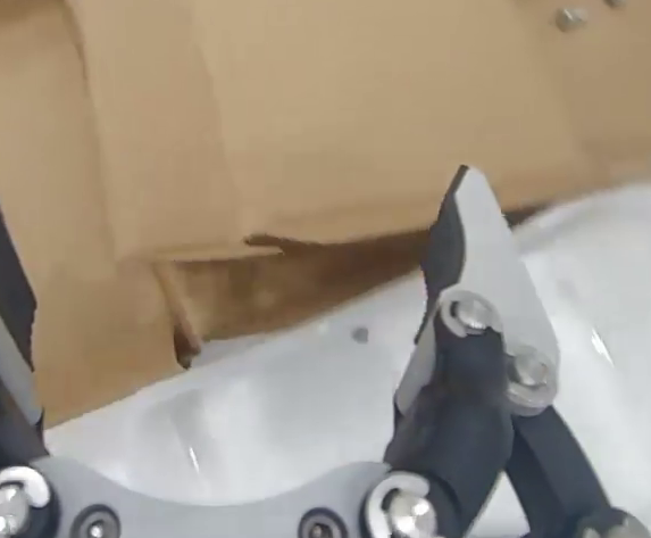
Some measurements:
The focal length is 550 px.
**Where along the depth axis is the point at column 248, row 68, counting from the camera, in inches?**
Approximately 11.4 in

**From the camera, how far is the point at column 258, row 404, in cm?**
Approximately 35.3 cm

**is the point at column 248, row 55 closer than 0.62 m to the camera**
Yes

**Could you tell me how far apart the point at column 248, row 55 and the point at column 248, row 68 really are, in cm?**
Approximately 0.9 cm

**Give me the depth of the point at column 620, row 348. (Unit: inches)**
Approximately 15.9 in

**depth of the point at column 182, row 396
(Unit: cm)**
Approximately 34.4 cm

